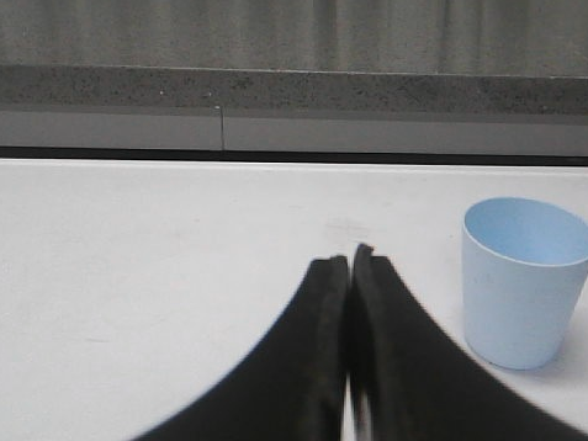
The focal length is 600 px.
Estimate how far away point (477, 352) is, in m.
0.372
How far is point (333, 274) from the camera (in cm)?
11.6
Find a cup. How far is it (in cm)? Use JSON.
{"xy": [526, 279], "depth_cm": 32.1}
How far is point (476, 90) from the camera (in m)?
0.572
